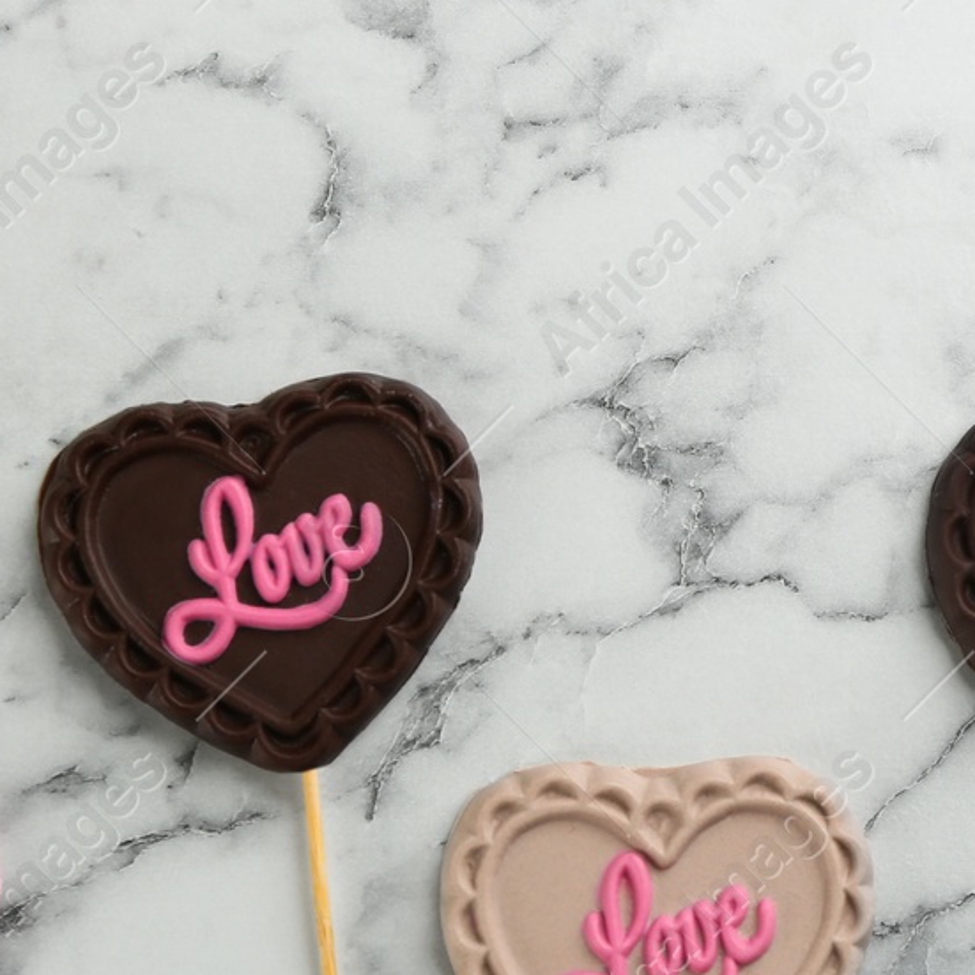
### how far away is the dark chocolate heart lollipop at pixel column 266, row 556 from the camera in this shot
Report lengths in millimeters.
418 mm

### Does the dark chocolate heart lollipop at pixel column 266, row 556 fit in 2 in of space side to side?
no

